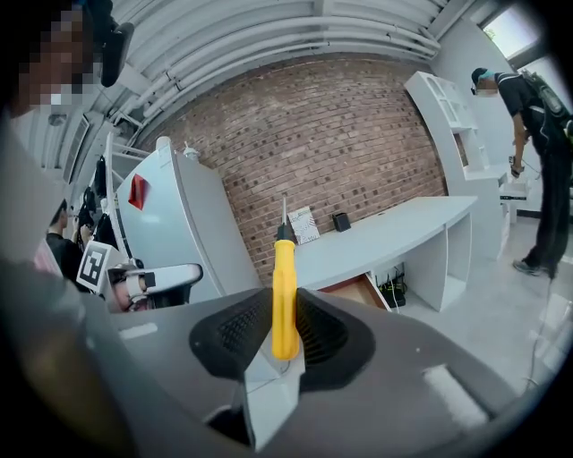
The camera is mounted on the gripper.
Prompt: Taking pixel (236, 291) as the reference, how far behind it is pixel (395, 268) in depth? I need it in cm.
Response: Roughly 32.1 cm.

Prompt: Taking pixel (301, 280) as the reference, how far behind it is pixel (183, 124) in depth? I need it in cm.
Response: Roughly 45.7 cm.

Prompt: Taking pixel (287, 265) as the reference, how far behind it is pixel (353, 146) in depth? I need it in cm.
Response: Roughly 83.2 cm.

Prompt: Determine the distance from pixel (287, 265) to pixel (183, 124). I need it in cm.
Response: Roughly 174.0 cm.

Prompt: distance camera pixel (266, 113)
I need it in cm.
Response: Roughly 94.9 cm.

